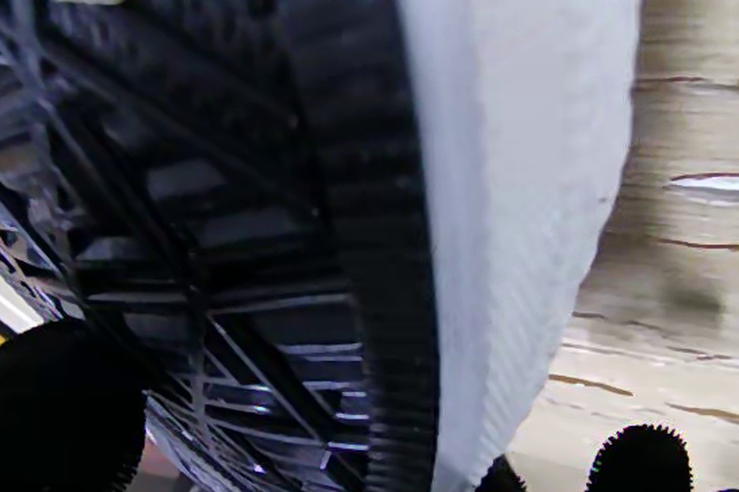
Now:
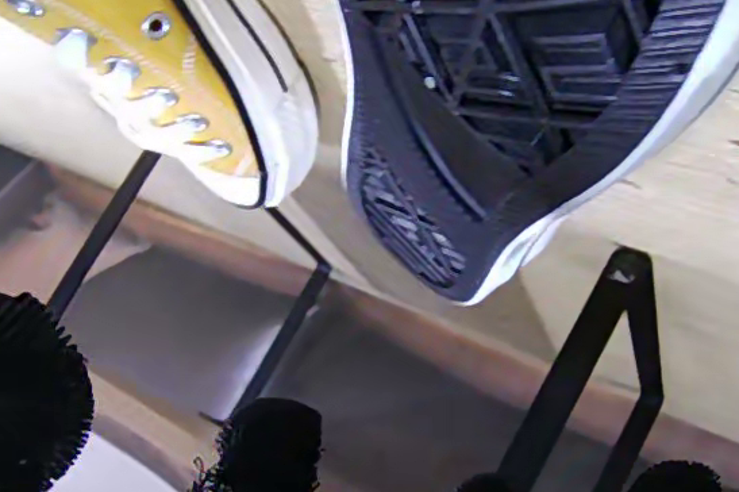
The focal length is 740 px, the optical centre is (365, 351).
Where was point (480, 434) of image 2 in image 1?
out of view
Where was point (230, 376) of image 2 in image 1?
out of view
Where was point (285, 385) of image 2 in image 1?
out of view
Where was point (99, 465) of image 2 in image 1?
out of view
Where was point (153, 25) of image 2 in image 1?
out of view
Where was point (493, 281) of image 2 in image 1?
out of view
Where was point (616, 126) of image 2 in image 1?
out of view
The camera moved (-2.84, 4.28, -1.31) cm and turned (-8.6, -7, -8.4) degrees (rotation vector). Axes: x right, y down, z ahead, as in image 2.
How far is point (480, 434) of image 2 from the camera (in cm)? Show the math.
Same point in image 1: out of view, so can't triangulate
Depth ≈ 53.4 cm
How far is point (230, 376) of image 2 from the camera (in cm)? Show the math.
Same point in image 1: out of view, so can't triangulate
Depth ≈ 63.4 cm
